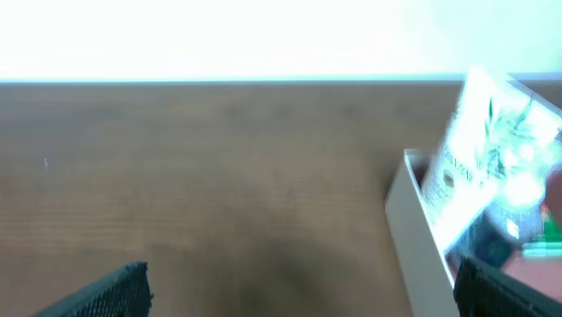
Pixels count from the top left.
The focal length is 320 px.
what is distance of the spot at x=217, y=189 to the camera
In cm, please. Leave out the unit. 41.3
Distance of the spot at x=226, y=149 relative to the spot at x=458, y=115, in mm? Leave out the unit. 315
